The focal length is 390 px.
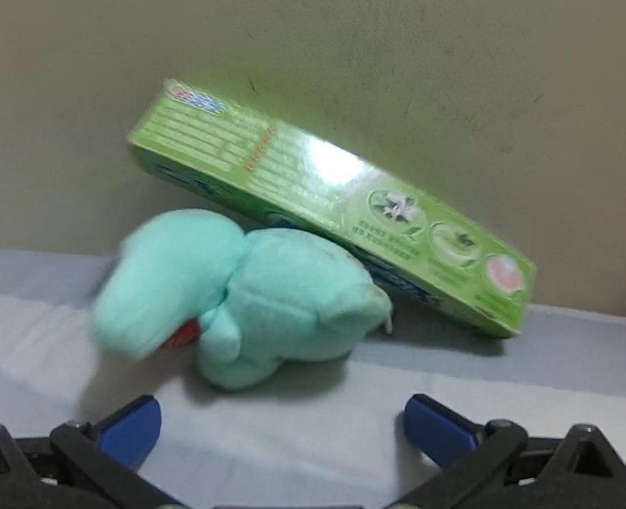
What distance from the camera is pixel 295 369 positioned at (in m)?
0.160

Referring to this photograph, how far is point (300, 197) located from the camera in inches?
6.03

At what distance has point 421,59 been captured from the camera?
15.6cm

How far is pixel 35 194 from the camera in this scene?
240 millimetres

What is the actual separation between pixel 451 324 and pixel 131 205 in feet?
0.660

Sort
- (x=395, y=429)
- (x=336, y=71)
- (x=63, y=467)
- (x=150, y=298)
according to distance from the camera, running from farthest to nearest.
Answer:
(x=336, y=71) > (x=395, y=429) > (x=150, y=298) > (x=63, y=467)

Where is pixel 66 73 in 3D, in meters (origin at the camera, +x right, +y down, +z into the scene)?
(-0.141, -0.116, 0.184)

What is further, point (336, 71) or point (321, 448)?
point (336, 71)

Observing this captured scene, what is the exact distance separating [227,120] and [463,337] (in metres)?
0.145

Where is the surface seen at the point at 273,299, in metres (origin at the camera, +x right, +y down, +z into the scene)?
(-0.013, 0.015, 0.126)

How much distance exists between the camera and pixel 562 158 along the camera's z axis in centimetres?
16.1

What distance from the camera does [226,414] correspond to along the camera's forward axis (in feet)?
0.464

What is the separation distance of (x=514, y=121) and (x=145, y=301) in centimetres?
17.2

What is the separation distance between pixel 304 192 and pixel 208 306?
5.9cm

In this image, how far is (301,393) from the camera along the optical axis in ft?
0.492

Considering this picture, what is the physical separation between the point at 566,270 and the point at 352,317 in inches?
5.93

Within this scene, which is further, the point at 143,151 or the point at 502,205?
the point at 502,205

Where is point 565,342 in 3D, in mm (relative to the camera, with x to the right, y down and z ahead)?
(133, 39, 171)

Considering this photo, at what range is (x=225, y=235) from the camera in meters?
0.139

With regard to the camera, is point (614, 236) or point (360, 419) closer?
point (360, 419)

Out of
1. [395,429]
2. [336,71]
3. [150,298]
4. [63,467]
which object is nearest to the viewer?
[63,467]

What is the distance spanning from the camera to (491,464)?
6.8 cm

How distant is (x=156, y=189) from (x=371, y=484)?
194 millimetres
